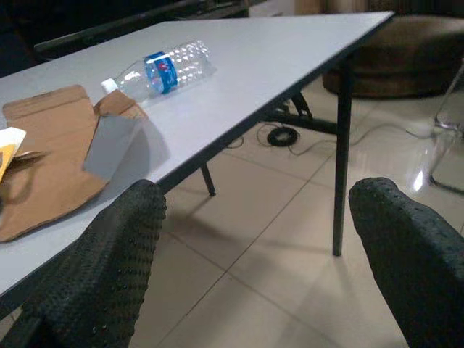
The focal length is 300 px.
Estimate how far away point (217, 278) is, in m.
0.972
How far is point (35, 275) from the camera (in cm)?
19.6
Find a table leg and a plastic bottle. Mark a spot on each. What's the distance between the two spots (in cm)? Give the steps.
Table leg: at (344, 114), depth ≈ 65.4 cm
Plastic bottle: at (163, 72), depth ≈ 39.0 cm
Offset in the image plane ≈ 34.0 cm
Depth offset = 65.4 - 39.0 = 26.4 cm
Total distance = sqrt(offset in the image plane^2 + depth offset^2) = sqrt(34.0^2 + 26.4^2) = 43.0 cm
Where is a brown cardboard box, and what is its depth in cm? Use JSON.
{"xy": [42, 188], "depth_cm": 25.5}
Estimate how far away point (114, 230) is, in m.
0.068
